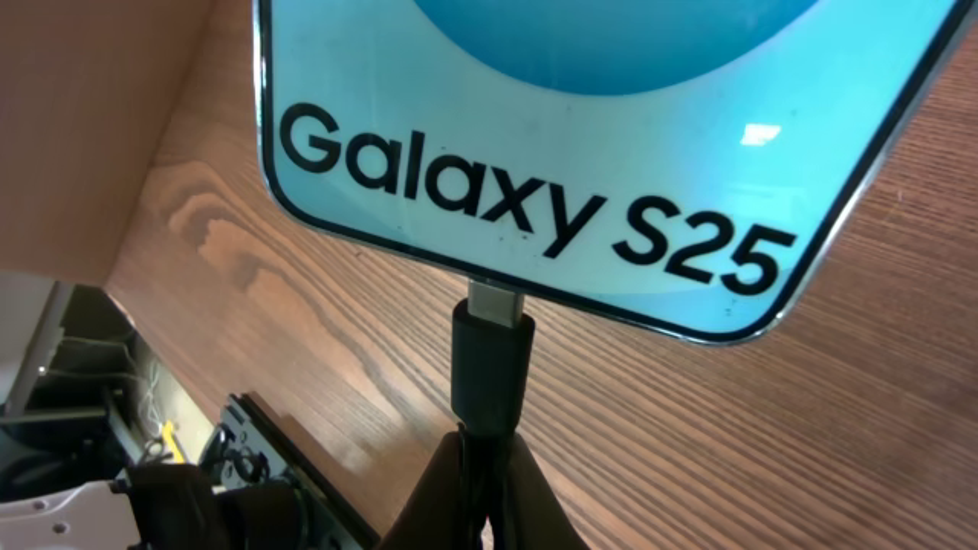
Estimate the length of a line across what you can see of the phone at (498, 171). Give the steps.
True size: about 7.4 cm
Edge pixels: (263, 171), (876, 171)
Size in pixels = 876 - 263 = 613 px
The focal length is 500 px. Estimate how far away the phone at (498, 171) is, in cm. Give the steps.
Depth = focal length * true size / size in pixels = 500 * 7.4 / 613 = 6.0 cm
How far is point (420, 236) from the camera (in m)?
0.068
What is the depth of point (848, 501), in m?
0.246
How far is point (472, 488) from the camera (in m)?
0.086
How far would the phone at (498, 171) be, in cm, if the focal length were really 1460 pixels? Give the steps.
Depth = focal length * true size / size in pixels = 1460 * 7.4 / 613 = 17.6 cm
